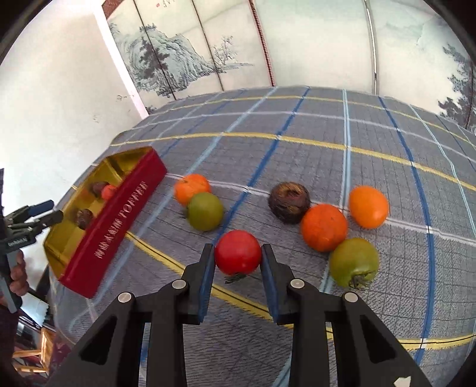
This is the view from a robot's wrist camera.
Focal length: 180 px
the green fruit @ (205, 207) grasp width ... 1.3 in
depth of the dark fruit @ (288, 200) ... 5.8 in
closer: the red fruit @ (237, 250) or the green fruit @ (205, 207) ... the red fruit
